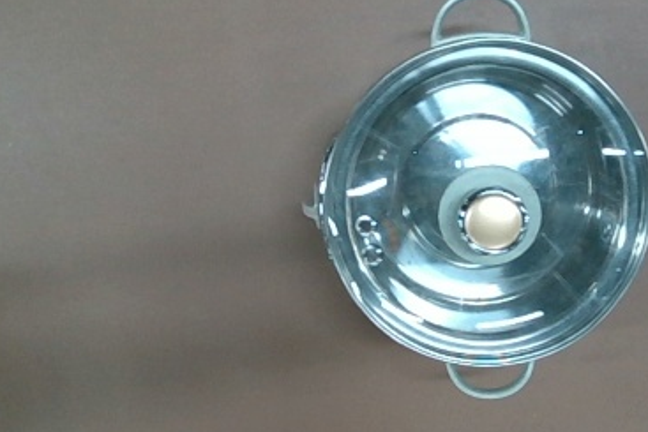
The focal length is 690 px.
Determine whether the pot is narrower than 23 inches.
Yes.
